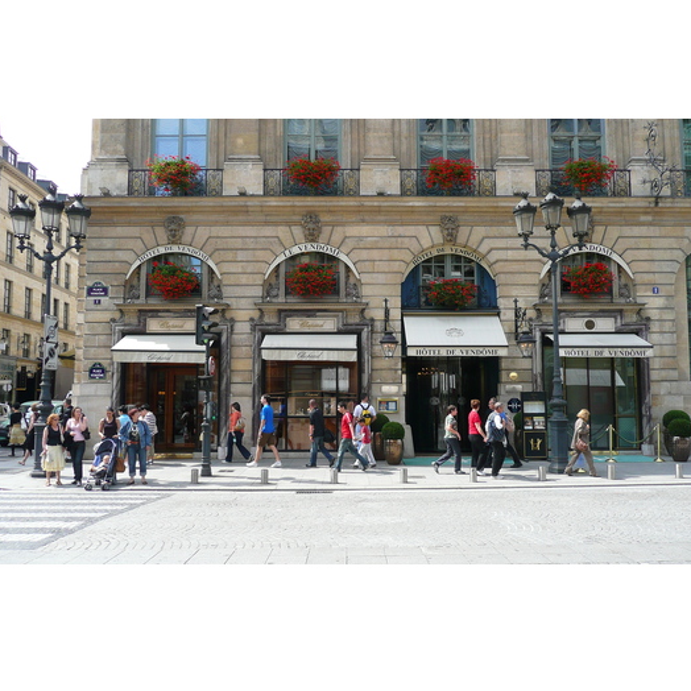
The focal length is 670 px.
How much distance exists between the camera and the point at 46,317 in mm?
17969

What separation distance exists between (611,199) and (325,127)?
31.1 ft

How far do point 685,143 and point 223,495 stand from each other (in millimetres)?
18718

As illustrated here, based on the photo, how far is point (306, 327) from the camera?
2101cm

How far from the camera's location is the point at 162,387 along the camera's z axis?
21.5 m

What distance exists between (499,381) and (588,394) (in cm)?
302

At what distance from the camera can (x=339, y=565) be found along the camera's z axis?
7659mm

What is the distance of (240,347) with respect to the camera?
2103 centimetres

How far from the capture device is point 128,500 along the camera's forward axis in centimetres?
1326

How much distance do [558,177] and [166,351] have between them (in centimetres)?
1358

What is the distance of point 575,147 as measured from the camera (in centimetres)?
2188

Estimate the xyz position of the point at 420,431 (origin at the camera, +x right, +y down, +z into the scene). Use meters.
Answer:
(2.46, 2.85, 22.14)

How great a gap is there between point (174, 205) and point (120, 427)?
837cm

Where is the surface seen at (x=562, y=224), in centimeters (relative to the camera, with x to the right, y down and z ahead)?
(695, -387, 2133)

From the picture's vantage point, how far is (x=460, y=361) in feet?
72.9

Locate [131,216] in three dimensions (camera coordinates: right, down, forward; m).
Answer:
(-6.85, -4.11, 21.57)

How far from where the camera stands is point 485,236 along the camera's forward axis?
21247 millimetres

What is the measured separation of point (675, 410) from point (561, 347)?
3987mm
